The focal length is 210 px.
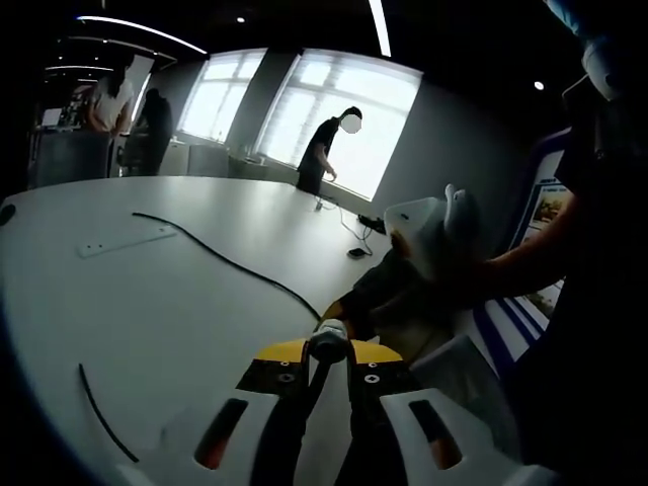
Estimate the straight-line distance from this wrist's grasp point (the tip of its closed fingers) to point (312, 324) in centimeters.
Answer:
31.3

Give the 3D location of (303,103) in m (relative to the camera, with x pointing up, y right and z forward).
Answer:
(1.829, -0.325, 2.320)

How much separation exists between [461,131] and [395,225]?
2357mm

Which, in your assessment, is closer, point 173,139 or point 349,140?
point 349,140

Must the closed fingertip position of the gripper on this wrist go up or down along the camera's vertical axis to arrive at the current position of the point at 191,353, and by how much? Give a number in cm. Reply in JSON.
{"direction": "down", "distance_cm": 9.5}

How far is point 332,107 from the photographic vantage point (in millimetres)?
2211

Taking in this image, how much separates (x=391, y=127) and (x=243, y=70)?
8.889 ft

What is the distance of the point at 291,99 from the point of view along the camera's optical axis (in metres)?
2.363

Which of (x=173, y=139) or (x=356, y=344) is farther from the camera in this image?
(x=173, y=139)

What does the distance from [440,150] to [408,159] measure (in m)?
0.377

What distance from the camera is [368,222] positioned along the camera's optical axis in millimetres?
1685

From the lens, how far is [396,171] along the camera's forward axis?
2069 millimetres

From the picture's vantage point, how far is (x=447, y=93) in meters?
1.651

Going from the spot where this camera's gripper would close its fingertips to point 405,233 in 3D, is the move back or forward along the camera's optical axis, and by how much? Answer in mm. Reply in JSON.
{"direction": "forward", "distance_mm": 49}

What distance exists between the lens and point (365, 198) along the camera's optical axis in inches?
88.96

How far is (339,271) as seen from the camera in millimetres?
692

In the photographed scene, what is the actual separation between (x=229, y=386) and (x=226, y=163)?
190.3 centimetres

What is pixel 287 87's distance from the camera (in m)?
2.346

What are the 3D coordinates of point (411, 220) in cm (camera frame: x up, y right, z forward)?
(2.0, 6.7, 16.3)

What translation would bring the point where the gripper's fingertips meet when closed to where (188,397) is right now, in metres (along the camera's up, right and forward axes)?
(-0.127, -0.174, 0.053)

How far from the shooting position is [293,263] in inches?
24.21

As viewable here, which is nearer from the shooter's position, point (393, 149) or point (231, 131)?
point (393, 149)

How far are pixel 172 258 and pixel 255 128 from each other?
283.8 centimetres

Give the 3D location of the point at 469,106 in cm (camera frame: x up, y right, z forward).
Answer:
(151.6, 154.3, 158.9)

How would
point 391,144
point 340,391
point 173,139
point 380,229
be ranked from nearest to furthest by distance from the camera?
point 340,391, point 380,229, point 391,144, point 173,139

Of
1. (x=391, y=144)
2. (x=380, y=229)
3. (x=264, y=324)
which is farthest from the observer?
(x=391, y=144)

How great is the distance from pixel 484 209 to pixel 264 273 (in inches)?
87.98
